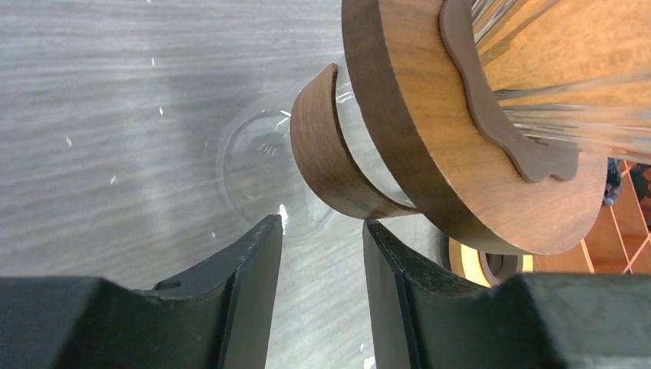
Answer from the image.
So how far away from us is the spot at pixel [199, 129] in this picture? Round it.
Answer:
Around 18 cm.
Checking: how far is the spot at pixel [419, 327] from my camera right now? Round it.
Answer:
That's 6 cm.
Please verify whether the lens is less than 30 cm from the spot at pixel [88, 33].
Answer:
yep
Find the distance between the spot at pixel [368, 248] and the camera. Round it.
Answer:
About 13 cm from the camera.
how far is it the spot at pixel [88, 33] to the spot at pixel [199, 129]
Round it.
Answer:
It comes to 7 cm.
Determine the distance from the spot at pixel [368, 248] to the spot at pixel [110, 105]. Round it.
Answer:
Approximately 14 cm.
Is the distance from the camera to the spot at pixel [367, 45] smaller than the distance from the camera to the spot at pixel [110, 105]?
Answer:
yep
